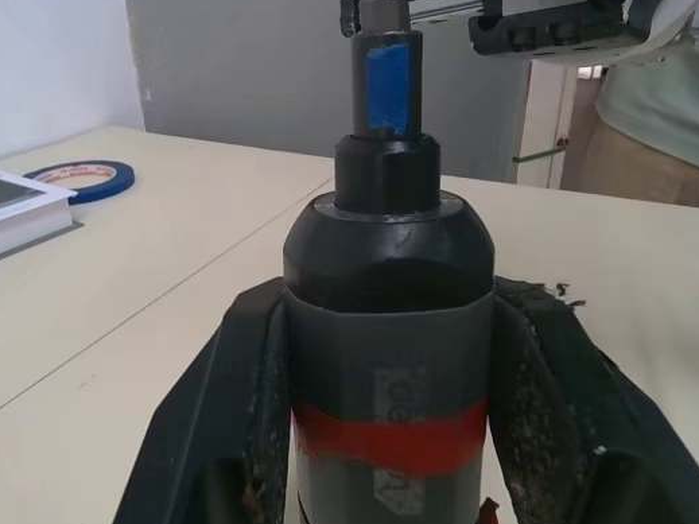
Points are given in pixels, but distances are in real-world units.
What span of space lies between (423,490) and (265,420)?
0.031m

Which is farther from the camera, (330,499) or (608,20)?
(608,20)

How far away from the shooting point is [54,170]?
1.783 feet

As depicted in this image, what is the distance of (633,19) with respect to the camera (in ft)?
0.416

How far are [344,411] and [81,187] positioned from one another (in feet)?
1.646

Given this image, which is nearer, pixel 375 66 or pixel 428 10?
pixel 375 66

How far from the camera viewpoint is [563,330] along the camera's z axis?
71mm

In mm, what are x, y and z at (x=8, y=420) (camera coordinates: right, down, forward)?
(-160, 75, 246)

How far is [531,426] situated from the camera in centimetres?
7.0

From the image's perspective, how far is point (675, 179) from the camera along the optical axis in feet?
2.667

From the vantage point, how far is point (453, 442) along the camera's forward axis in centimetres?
7.9

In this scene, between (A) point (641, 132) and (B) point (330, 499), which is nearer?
(B) point (330, 499)

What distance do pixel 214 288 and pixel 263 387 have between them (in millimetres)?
296

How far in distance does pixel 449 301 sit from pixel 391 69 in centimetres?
3.3

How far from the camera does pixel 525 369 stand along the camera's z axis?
0.071 meters

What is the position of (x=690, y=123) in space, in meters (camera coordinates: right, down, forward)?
(0.490, -0.200, 0.759)

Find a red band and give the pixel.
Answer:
(389, 437)

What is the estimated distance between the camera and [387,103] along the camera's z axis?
0.245 feet
